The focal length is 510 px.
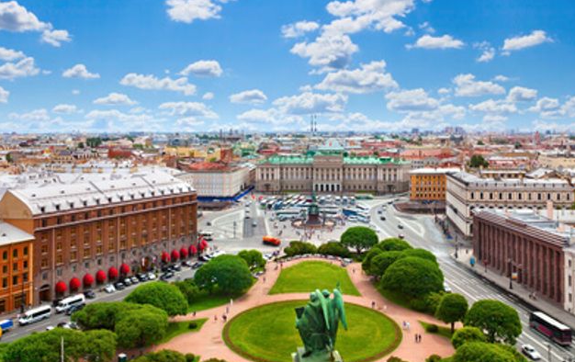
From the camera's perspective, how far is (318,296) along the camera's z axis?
17.1 m

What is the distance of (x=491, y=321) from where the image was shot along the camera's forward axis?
57.0m

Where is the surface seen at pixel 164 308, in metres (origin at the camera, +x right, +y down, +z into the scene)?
(-15.58, 16.19, 65.41)

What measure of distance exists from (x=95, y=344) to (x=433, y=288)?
45218mm

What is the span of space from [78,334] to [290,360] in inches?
876

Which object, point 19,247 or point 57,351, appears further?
point 19,247

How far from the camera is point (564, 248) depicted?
74.7 m

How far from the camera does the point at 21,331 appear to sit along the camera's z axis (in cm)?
6729

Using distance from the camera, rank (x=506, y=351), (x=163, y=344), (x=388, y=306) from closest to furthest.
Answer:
(x=506, y=351) → (x=163, y=344) → (x=388, y=306)

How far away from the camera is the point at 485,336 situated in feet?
187

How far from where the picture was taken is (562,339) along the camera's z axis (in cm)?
6091

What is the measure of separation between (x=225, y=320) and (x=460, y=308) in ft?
99.8

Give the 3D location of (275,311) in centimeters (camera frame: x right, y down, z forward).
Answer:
(-173, 1824, 7201)

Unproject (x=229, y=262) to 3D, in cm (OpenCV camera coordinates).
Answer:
(-889, 1241, 7845)

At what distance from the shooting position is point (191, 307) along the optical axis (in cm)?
7574

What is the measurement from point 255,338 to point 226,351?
15.0ft

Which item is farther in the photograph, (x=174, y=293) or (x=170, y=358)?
(x=174, y=293)

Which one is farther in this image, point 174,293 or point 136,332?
point 174,293

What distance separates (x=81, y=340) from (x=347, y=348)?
28896 mm

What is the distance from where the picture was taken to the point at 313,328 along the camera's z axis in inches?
666

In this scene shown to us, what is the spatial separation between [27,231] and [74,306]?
46.7 ft

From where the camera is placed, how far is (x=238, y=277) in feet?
254

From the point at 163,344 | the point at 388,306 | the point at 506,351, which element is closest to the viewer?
the point at 506,351
